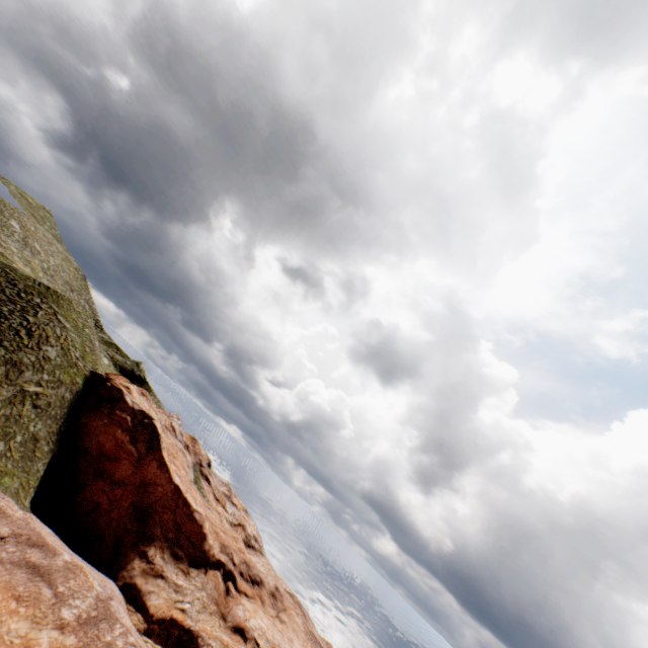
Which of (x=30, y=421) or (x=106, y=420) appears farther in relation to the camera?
(x=106, y=420)

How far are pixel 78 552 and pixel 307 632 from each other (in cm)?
3070

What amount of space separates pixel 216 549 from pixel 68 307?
109 feet

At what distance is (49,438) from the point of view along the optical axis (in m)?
29.7

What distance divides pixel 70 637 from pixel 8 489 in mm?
13785

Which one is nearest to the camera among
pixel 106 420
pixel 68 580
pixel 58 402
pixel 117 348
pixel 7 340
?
pixel 68 580

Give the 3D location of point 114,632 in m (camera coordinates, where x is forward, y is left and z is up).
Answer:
(18.34, 11.84, -17.46)

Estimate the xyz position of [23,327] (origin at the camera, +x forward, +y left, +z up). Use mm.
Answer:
(31312, 29013, -342)

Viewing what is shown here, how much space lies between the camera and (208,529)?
118ft

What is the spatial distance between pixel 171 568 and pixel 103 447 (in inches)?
538

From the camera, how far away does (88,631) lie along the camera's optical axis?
17.5 meters

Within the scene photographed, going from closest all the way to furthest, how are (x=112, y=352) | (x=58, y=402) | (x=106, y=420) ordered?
1. (x=58, y=402)
2. (x=106, y=420)
3. (x=112, y=352)

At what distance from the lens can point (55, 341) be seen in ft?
110

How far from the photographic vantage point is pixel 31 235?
57406 mm

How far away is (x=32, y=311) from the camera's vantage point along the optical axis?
109 ft

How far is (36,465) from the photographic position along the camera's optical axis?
27531mm

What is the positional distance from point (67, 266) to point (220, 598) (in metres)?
66.3

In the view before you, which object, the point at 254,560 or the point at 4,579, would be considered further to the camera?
the point at 254,560

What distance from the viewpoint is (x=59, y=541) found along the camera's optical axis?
24906 mm

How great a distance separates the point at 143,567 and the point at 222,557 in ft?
32.0

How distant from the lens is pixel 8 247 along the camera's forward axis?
48438mm

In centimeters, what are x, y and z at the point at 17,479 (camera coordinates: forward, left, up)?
(2553, 2414, -1225)

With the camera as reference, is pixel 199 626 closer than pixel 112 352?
Yes
